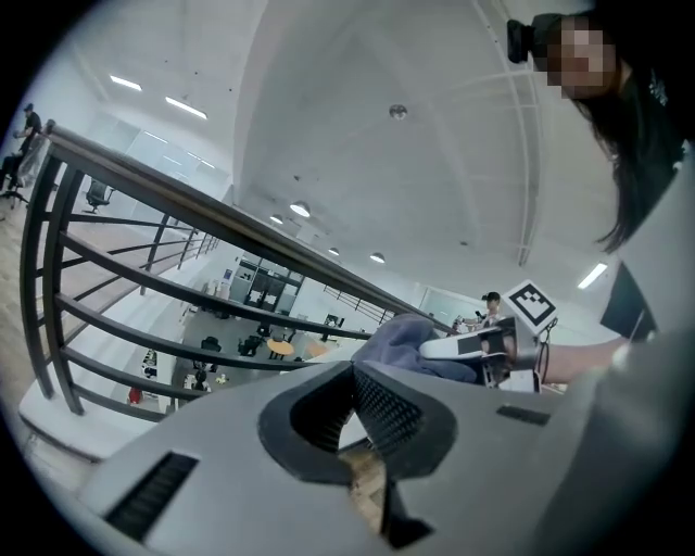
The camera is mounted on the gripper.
Given the handrail at (216, 224) and the cloth at (400, 340), the farther one from the lens is the handrail.
The spot at pixel (436, 366) is at a depth of 17 cm.
A straight line from the spot at pixel (292, 187) to the cloth at (400, 340) would be 548 cm long.
Comparing the spot at pixel (411, 367) and the spot at pixel (292, 187), the smaller distance from the camera belongs to the spot at pixel (411, 367).
Going straight from the handrail at (216, 224) to the spot at pixel (220, 262) covers 817 cm.
The spot at pixel (342, 356) lies at roughly 292 cm from the camera.
The spot at pixel (236, 185) is at a depth of 355 cm.
